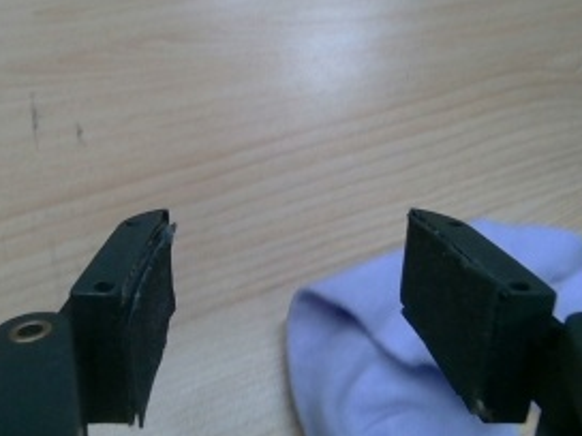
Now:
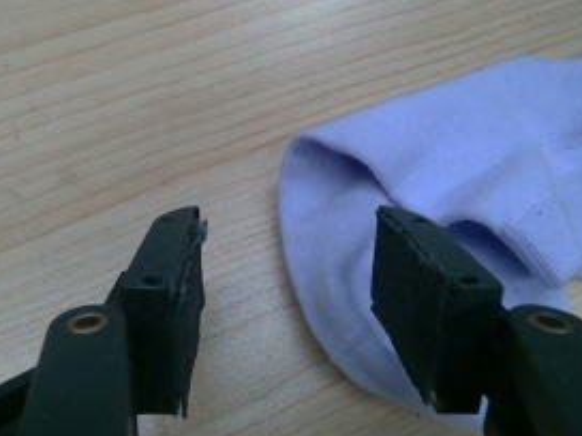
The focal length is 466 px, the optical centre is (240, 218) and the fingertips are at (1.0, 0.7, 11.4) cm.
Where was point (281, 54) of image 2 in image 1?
[290, 208]
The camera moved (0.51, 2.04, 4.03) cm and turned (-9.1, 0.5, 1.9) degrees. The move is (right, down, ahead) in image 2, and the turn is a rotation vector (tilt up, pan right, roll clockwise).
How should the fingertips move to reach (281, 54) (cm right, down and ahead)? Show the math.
In image 1: (290, 208)
Lens distortion: small
With the camera's turn undone = (290, 208) rotated by (9.1, -0.5, -1.9) degrees = (285, 131)
Disparity in y = 131 - 54 = 77 px
Pixels from centre = 131 - 218 = -87 px
Depth = (focal length · move down - pixels from centre · move ahead) / disparity = (466 · 2.04 - (-87) · 4.03) / 77 = (950.64 - (-350.61)) / 77 = 1301.25 / 77 = 16.9 cm
Right of the camera = (x - centre x) · depth / focal length = (281 - 240) · 16.9 / 466 = 1.5 cm
Down from the camera = (y - centre y) · depth / focal length = (54 - 218) · 16.9 / 466 = -5.9 cm
From the fingertips = (right, down, depth) - fingertips = (1.5, -5.9, 16.9) - (1.0, 0.7, 11.4) = (0.5, -6.6, 5.5) cm
If I closed now, would that point be between the fingertips? no
